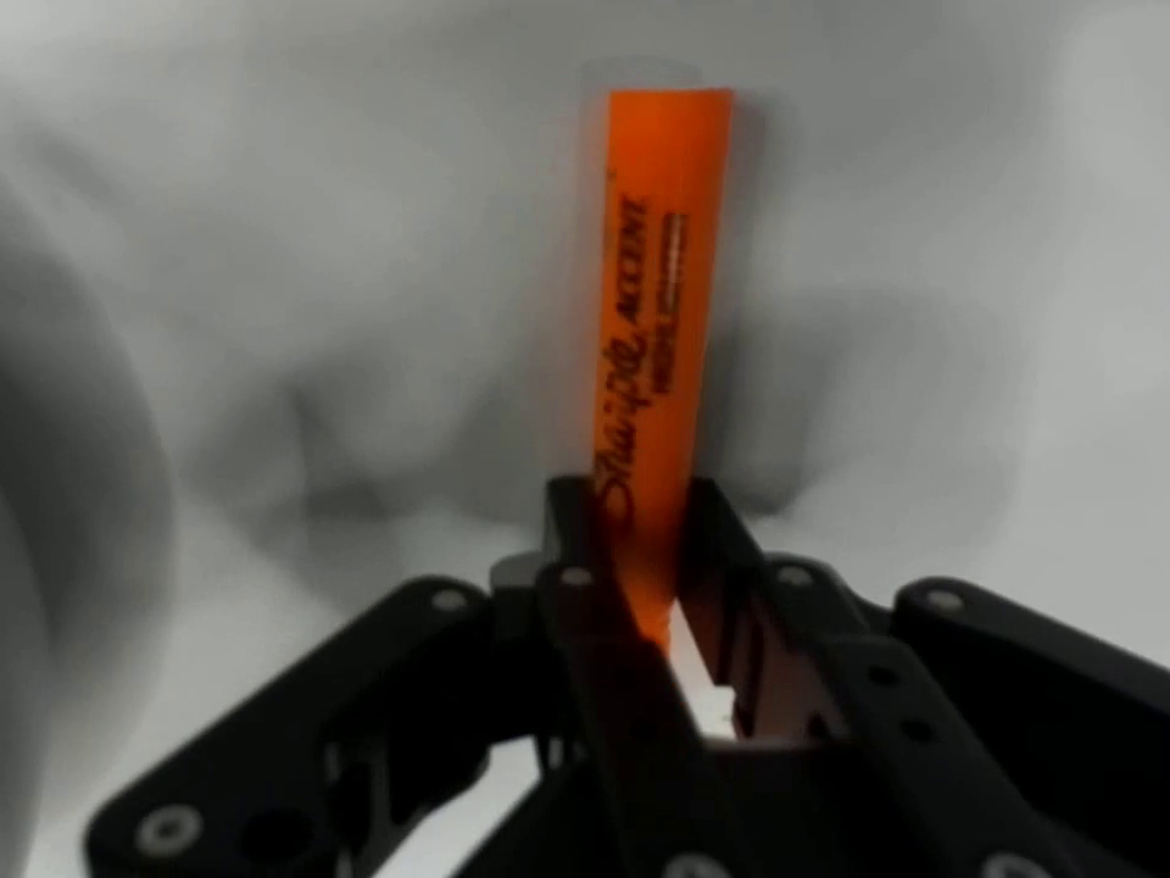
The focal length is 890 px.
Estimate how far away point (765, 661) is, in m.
0.123
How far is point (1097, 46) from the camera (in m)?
0.138
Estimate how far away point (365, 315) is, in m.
0.154
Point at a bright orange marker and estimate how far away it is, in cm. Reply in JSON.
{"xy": [669, 126], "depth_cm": 12.8}
